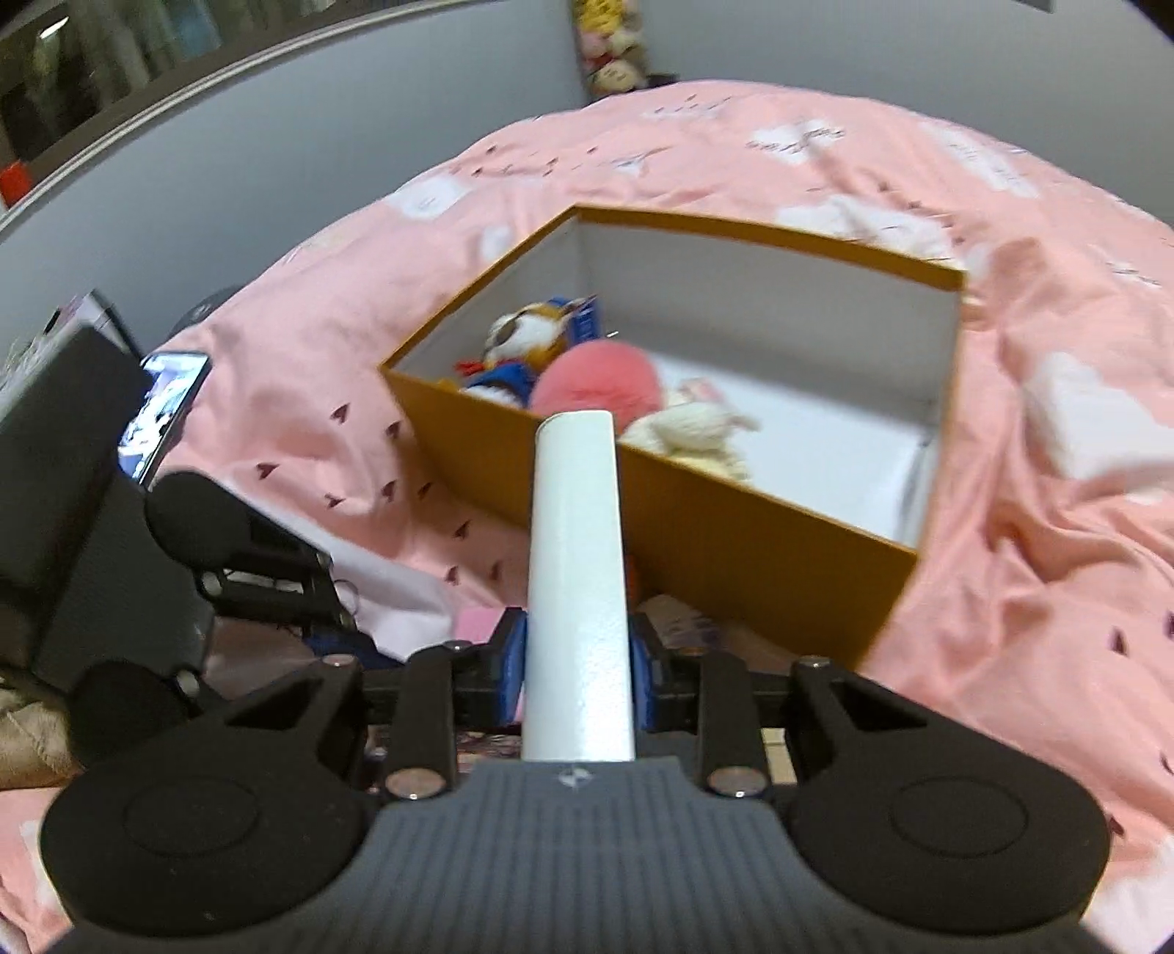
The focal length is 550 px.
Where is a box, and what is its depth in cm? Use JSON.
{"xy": [829, 339], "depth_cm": 35.3}
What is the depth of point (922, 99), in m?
1.270
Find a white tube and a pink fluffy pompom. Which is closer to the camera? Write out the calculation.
White tube: pixel (577, 717), depth ≈ 10.8 cm
Pink fluffy pompom: pixel (596, 376), depth ≈ 29.3 cm
Comparison: 10.8 < 29.3
Closer to the camera: white tube
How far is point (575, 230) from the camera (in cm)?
40.3
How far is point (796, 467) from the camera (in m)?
0.334
